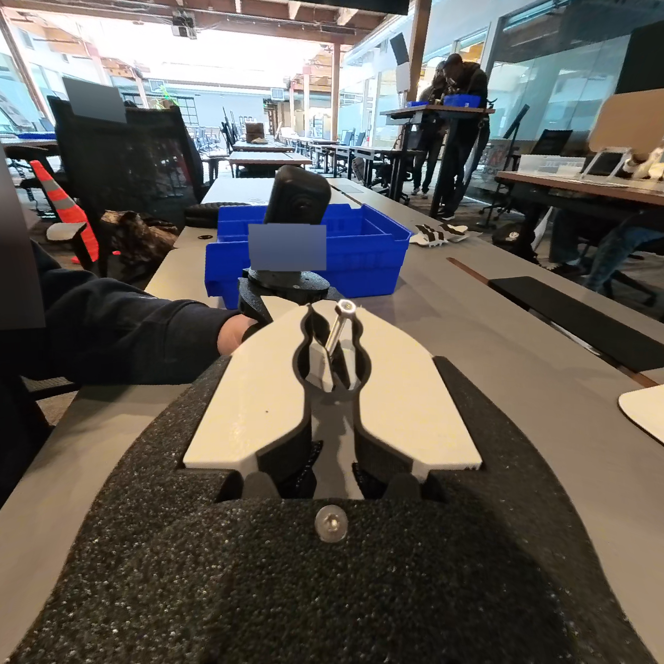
How far is the black mat at (x=575, y=323) from me, looking through this camera? About 16.1 inches
Is the spot at (x=573, y=175) nearer to the point the photo was taken from than the bolt at (x=336, y=334)? True or false? False
The spot at (x=521, y=407) — depth? About 10.9 inches
Which is further into the scene, the office chair at (x=125, y=161) or the orange cone at (x=64, y=204)? The orange cone
